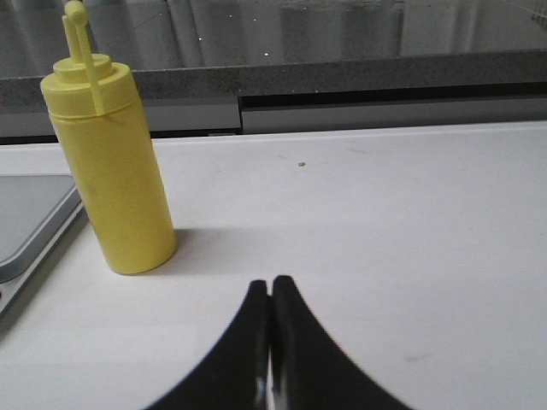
**Question:** I'd like the distance from the camera to the spot at pixel x=506, y=131.
**Answer:** Looks like 53.4 cm.

**Question:** How far would I have to move to get from the spot at pixel x=506, y=131 to the spot at pixel x=316, y=92 in a straight line?
**Answer:** I'd say 24.3 cm.

**Question:** Who is nearer to the camera, the spot at pixel x=288, y=348 or the spot at pixel x=460, y=211?
**Answer:** Pretty sure it's the spot at pixel x=288, y=348.

**Question:** Work out how far the spot at pixel x=528, y=105 is from the camera's viewpoint.
**Answer:** It's roughly 55.3 cm from the lens.

**Question:** How far would I have to move to get from the spot at pixel x=528, y=105 to the spot at pixel x=288, y=348 in a straight line?
**Answer:** About 59.7 cm, straight-line.

**Question:** So how far away from us is the spot at pixel x=349, y=354 in this picture?
**Answer:** The spot at pixel x=349, y=354 sits about 28.0 cm away.

**Question:** Kindly provide the distance between the spot at pixel x=163, y=347 and the spot at pixel x=349, y=354.
**Answer:** Somewhere around 12.8 cm.

